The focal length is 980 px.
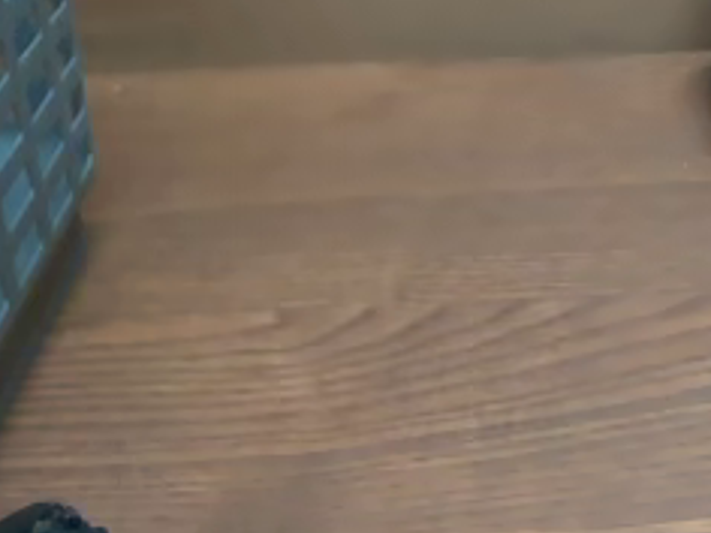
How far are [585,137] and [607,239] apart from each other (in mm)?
100

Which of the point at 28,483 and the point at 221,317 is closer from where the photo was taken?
the point at 28,483

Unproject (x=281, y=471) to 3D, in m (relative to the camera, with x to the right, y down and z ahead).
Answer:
(-0.023, 0.069, 0.347)

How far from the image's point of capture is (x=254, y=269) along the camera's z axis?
45.1 centimetres

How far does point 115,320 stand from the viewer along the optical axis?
435mm

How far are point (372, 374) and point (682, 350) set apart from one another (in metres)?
0.119

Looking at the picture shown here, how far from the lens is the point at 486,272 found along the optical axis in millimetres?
426

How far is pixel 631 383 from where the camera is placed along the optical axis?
355 millimetres

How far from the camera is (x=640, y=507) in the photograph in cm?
30.7

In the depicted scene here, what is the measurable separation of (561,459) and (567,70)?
1.056 ft

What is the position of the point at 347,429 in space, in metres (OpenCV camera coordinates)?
(-0.001, 0.057, 0.360)

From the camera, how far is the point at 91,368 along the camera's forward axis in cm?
41.0

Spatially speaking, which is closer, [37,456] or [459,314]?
[37,456]

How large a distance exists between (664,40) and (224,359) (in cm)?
35.9

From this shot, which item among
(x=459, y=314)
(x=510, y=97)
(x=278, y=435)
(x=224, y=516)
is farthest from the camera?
(x=510, y=97)

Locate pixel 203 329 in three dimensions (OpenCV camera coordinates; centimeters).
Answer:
(-5.9, 2.5, 42.0)

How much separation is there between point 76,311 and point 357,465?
0.159 m

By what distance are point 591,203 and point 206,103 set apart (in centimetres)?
25.4

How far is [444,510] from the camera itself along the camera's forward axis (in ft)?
1.053

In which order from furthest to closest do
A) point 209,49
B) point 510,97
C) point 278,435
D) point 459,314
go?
point 209,49 → point 510,97 → point 459,314 → point 278,435

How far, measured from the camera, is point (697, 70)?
566 mm

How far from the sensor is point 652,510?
0.305m

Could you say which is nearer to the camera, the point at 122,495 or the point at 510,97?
the point at 122,495
